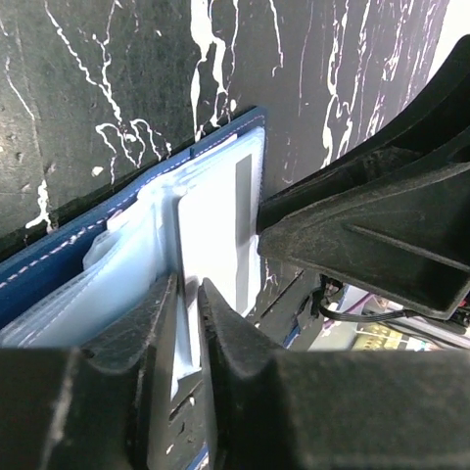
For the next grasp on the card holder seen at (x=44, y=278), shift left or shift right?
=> Left
